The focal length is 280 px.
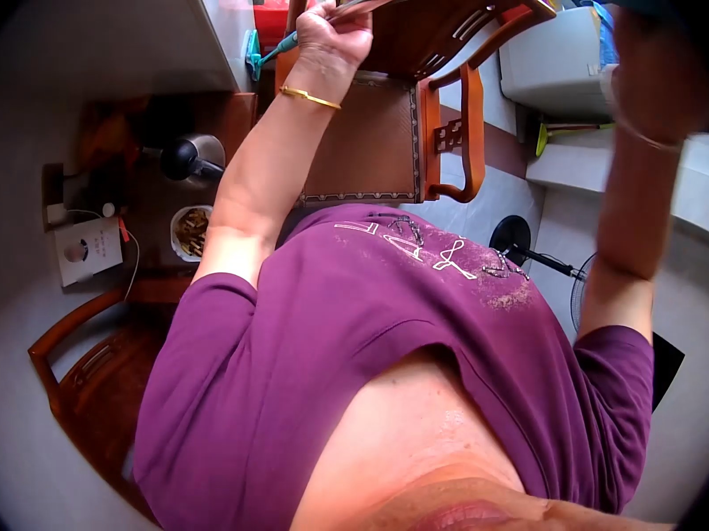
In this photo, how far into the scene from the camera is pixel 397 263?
195 millimetres

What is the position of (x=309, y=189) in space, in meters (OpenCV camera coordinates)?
(-0.148, -0.255, 0.891)

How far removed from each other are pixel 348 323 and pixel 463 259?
138mm

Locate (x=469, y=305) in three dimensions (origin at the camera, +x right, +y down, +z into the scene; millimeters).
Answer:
(82, 28, 181)

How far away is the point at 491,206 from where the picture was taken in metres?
1.458

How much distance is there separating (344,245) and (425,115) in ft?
2.999

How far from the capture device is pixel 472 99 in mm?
678

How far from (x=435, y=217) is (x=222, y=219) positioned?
4.169ft

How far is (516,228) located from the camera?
148.7cm

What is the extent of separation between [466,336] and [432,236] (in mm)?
127

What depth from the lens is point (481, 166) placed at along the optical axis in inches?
29.26

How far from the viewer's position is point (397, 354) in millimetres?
131

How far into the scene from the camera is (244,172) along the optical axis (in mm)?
245

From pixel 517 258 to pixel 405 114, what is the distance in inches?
47.45

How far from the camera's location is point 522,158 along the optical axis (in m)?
1.378

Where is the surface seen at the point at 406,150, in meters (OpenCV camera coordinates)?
(0.192, -0.418, 0.923)

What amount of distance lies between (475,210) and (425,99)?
778mm

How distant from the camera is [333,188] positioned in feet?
2.972
